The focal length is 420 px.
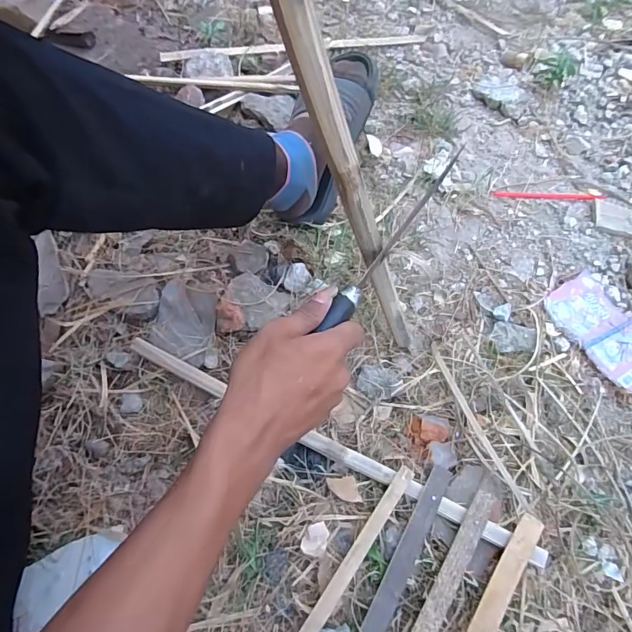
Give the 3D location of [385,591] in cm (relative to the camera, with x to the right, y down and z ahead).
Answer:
(6.5, 25.4, 38.6)

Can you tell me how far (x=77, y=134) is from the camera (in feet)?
0.971

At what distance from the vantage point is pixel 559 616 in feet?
1.283

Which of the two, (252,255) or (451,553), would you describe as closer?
(451,553)

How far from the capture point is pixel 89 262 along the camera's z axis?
0.595 meters

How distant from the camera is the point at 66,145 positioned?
0.942 feet

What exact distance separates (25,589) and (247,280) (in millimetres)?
381

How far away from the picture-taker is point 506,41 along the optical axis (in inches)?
33.45

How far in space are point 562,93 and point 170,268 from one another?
0.779 meters

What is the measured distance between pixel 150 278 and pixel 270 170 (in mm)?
223

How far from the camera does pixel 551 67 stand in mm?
773

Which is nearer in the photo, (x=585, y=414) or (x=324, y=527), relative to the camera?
(x=324, y=527)

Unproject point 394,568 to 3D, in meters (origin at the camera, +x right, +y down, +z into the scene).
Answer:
(0.074, 0.239, 0.395)

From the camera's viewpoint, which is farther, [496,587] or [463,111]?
[463,111]

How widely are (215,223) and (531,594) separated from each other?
52.1 centimetres

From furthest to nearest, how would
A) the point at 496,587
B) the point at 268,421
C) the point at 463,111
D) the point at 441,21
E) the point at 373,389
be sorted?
the point at 441,21 > the point at 463,111 > the point at 373,389 > the point at 496,587 > the point at 268,421

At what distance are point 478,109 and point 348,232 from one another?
388 millimetres

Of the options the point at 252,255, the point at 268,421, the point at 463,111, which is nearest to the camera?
the point at 268,421

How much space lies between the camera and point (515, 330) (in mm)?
538

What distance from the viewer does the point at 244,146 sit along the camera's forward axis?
453mm

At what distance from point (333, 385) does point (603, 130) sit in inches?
29.97

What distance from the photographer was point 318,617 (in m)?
0.378

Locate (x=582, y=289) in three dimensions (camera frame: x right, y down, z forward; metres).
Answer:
(0.382, -0.038, 0.583)
